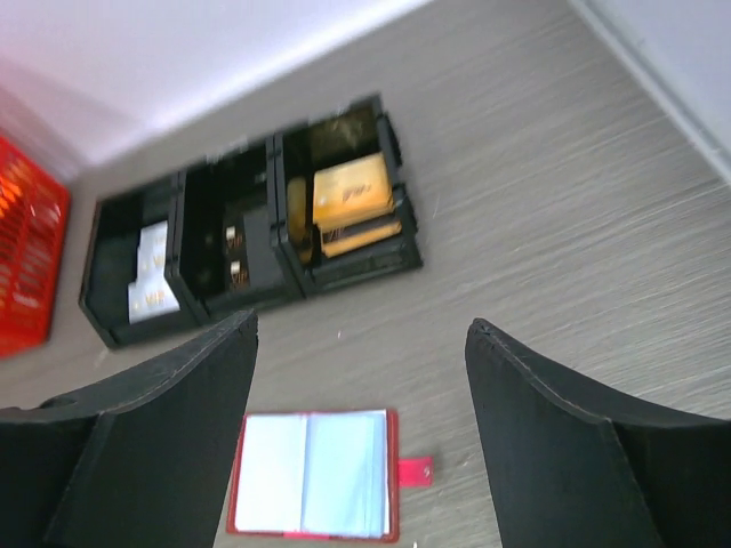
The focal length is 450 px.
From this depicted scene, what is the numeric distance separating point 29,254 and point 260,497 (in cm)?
45.1

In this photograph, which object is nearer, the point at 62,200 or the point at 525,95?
the point at 525,95

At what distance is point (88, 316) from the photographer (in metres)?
0.468

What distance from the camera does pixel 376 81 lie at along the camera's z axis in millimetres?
571

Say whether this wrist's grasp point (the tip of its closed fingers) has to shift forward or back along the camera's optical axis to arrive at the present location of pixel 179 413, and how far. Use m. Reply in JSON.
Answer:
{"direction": "back", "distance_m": 0.058}

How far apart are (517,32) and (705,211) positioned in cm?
30.0

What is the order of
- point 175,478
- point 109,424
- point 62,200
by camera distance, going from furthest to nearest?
point 62,200 > point 175,478 > point 109,424

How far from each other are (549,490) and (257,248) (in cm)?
45.4

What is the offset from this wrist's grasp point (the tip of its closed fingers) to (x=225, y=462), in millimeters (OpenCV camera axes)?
(-36, 34, -28)

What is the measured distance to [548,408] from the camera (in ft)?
0.274

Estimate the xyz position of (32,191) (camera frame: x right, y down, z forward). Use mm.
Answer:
(-462, -114, 611)

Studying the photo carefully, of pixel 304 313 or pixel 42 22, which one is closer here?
pixel 304 313

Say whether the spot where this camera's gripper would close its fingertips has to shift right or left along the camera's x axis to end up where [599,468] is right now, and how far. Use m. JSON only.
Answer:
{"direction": "right", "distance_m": 0.037}

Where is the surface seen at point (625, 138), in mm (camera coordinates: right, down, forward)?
(249, -130, 427)

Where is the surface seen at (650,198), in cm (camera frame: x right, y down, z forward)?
(25.3, -6.8, 39.6)

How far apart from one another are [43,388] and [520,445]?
24.36 inches

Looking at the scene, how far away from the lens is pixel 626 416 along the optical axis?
0.231ft

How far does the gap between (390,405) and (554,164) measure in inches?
11.10

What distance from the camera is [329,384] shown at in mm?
421

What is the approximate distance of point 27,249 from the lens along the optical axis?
57.6 cm

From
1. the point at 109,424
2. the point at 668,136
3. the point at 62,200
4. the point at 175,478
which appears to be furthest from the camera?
the point at 62,200

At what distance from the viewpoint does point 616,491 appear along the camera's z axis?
6.2 centimetres

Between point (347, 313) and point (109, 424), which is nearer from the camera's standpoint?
point (109, 424)

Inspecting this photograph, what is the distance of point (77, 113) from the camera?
65.2 centimetres

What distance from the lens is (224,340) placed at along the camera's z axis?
0.119 metres

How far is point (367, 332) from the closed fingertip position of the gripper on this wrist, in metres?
0.284

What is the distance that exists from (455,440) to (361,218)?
0.767 feet
